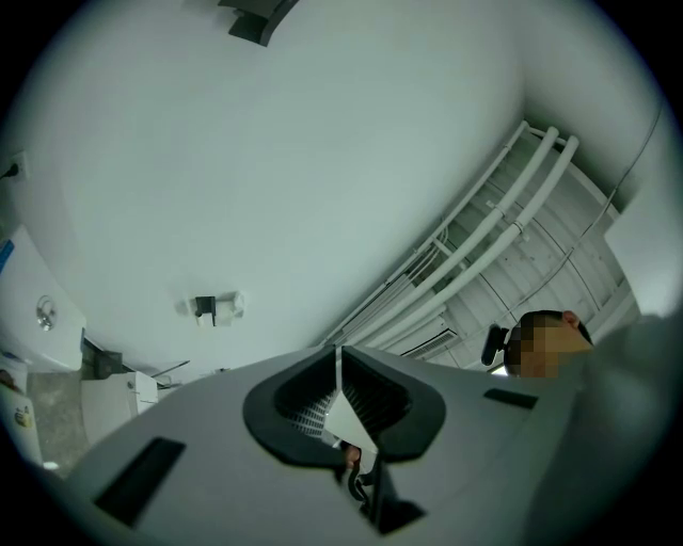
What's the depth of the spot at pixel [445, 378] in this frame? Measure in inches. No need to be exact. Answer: 2
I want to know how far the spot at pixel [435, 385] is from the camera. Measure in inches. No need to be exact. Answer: 2
